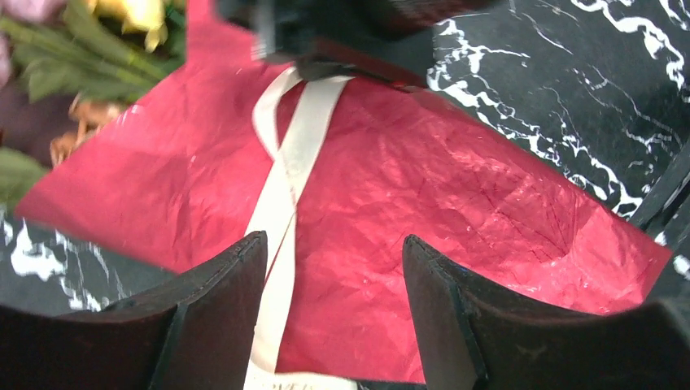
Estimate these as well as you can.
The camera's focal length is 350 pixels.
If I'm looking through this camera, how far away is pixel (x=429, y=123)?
24.3 cm
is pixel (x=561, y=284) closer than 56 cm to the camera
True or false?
True
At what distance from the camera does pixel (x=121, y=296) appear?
26.6 cm
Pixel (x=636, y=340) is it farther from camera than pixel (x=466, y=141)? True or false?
False
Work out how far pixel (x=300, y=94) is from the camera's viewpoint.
23.8 cm
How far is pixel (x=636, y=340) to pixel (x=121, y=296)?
30.9 cm
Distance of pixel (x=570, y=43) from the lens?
29.9 cm
